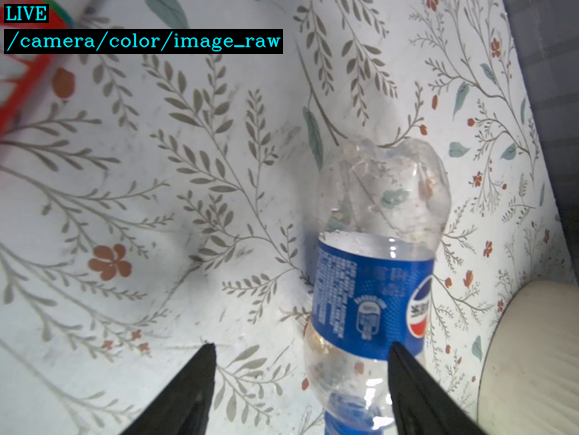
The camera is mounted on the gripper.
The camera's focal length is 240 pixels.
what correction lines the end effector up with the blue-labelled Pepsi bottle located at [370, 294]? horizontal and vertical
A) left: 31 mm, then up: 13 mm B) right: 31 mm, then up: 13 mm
B

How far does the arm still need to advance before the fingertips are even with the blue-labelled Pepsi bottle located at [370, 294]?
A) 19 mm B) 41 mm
A

